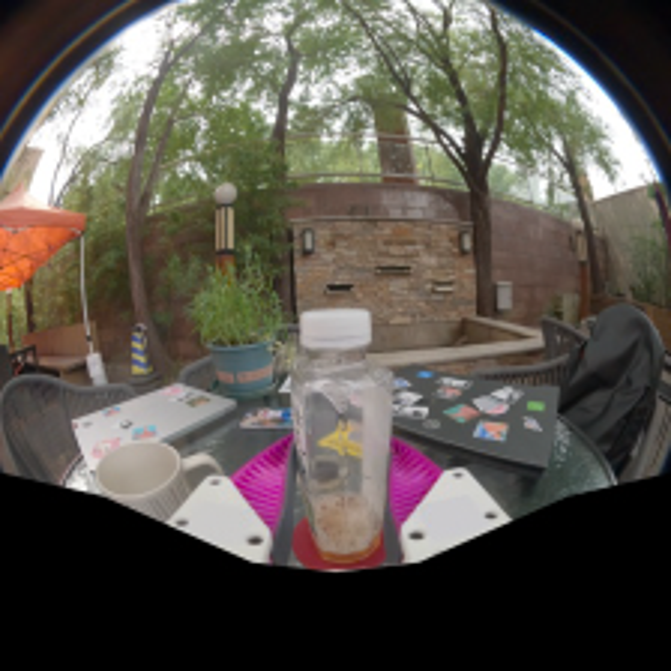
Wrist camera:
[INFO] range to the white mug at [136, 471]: 0.17 meters
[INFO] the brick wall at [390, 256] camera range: 3.20 meters
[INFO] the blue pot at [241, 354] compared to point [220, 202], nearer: the blue pot at [241, 354]
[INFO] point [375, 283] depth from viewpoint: 3.23 meters
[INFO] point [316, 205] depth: 3.05 meters
